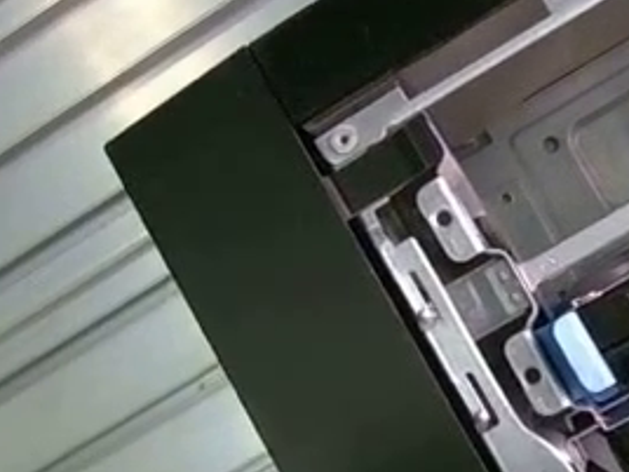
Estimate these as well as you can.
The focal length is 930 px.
Between the spot at pixel (341, 271) and the spot at pixel (559, 78), the lens is nearest to the spot at pixel (341, 271).
The depth of the spot at pixel (623, 127) is 32.6 cm.
Seen from the camera, the spot at pixel (616, 271) lies at a depth of 18.7 cm.
